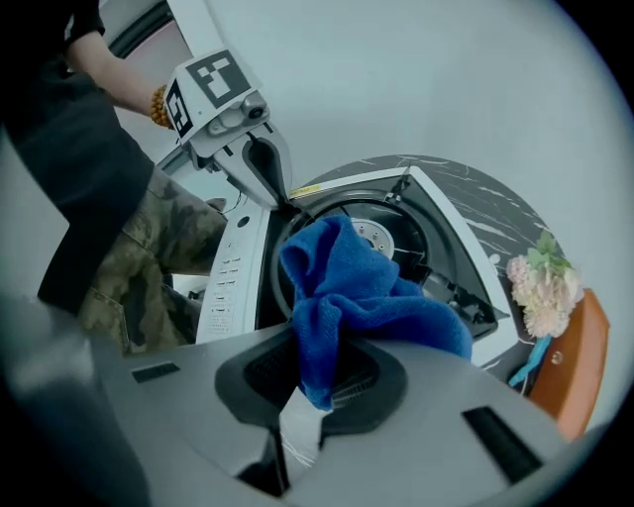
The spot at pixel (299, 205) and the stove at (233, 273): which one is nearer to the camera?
The stove at (233, 273)
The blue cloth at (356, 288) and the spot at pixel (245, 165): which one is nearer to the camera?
The blue cloth at (356, 288)
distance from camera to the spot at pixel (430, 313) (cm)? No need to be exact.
Approximately 7 centimetres
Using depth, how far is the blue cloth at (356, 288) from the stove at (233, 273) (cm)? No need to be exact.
Approximately 14 centimetres
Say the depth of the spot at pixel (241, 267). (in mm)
Approximately 165 millimetres
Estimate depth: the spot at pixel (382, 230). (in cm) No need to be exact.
Approximately 15 centimetres
